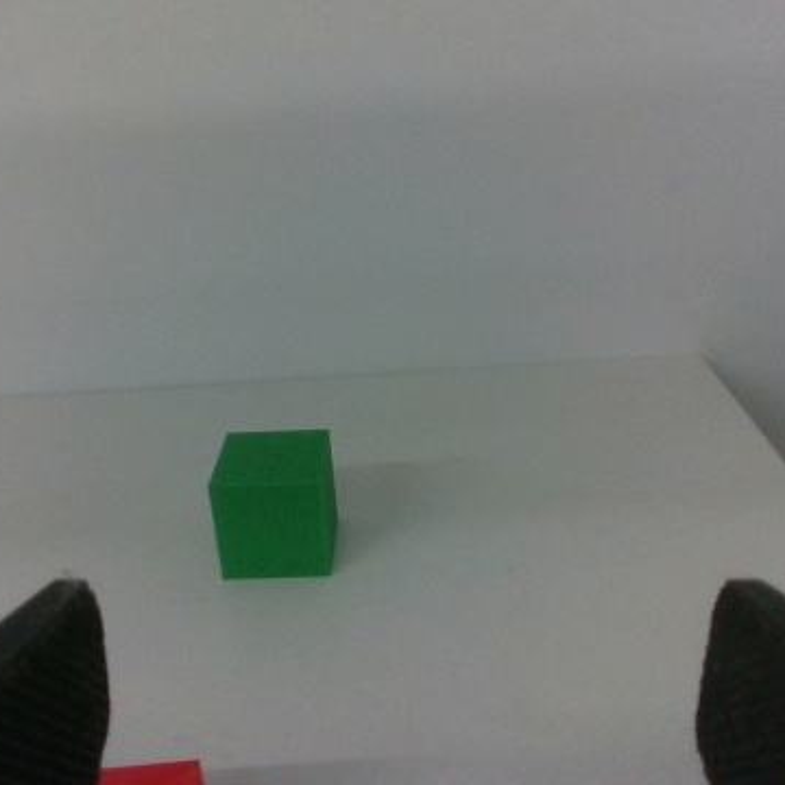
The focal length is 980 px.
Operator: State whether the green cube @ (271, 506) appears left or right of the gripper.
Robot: left
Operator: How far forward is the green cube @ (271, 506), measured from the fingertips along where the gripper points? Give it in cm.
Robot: roughly 29 centimetres
